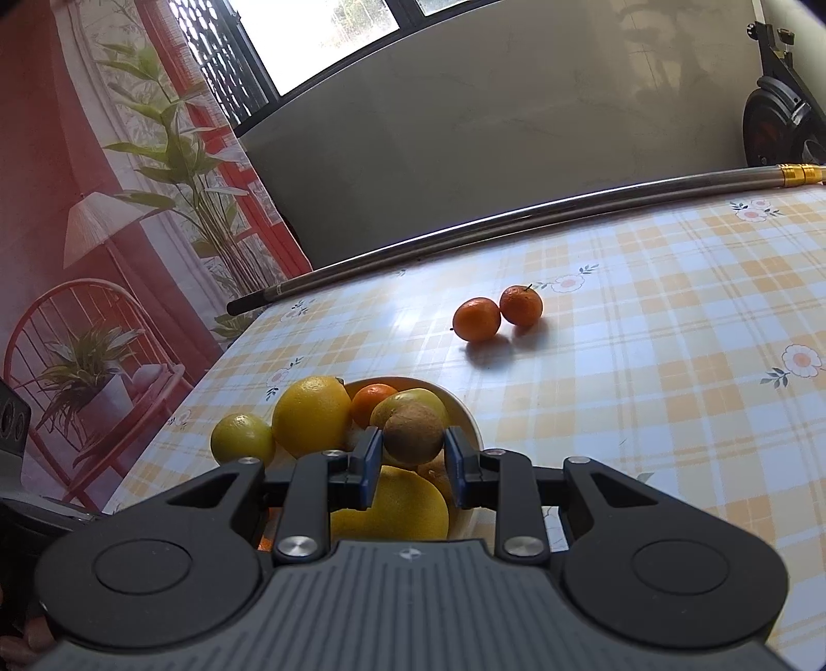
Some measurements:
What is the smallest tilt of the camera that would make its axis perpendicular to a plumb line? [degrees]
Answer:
29
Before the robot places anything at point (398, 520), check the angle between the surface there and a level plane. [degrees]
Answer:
41
